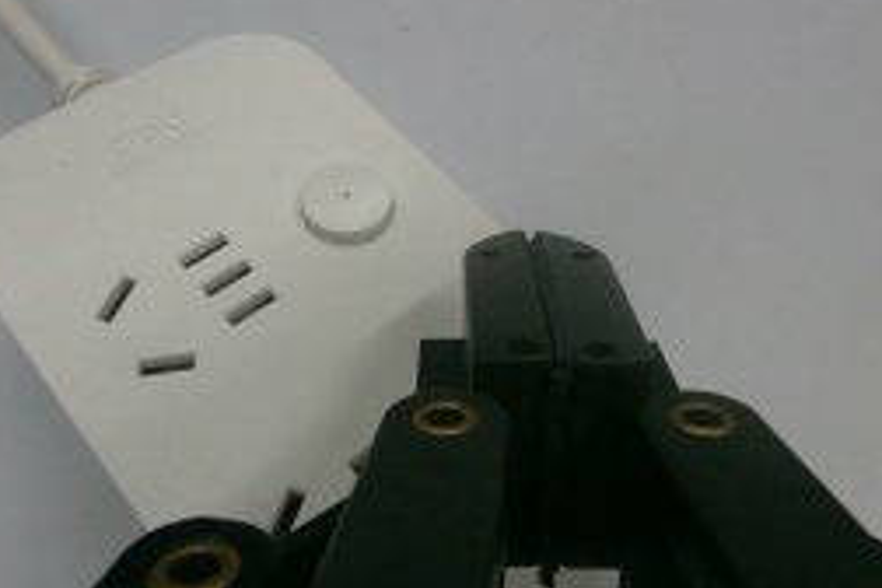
<question>Find the true width of the round button. In m, please.</question>
<answer>0.014 m</answer>
<question>what is distance of the power strip to the camera
In m, please.</question>
<answer>0.117 m</answer>
<question>Quick one: depth of the round button? In m, please.</question>
<answer>0.120 m</answer>
